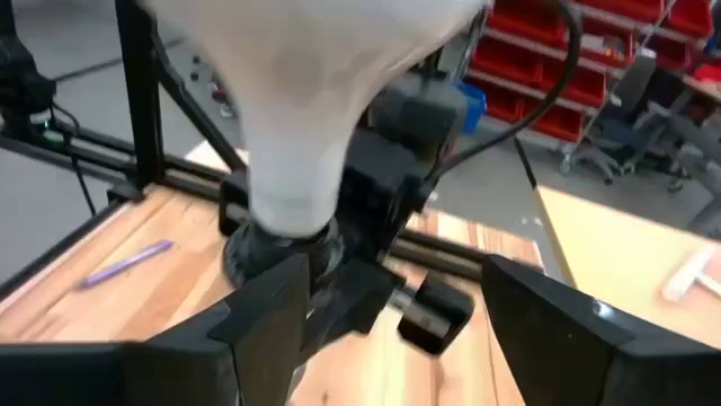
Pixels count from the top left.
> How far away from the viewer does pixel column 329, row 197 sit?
approximately 13.8 centimetres
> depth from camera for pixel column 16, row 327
approximately 40.7 centimetres
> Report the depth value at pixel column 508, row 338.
approximately 9.0 centimetres
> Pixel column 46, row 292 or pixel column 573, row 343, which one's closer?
pixel column 573, row 343
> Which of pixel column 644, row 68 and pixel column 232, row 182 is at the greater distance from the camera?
pixel column 644, row 68
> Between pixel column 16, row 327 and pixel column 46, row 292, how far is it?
approximately 4.8 centimetres
